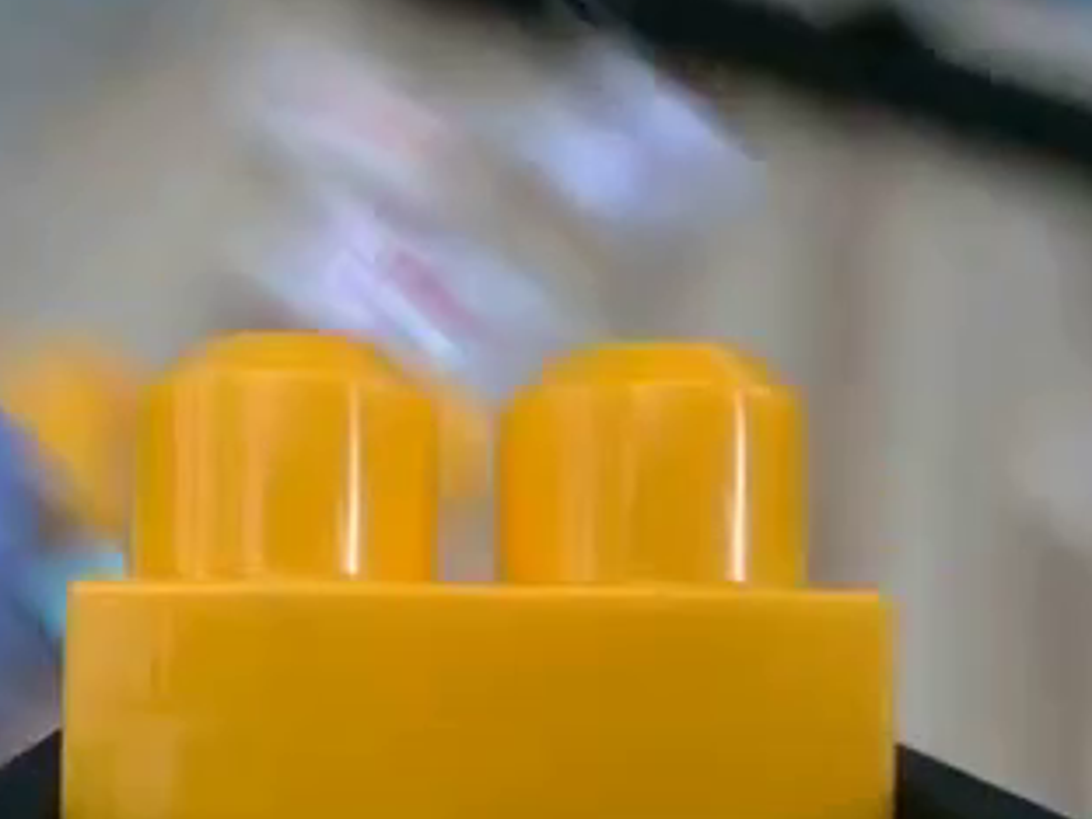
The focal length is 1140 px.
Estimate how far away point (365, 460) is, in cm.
8.8
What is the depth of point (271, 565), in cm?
8.6
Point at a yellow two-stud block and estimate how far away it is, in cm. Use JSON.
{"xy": [481, 813], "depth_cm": 8.2}
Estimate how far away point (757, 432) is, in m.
0.087
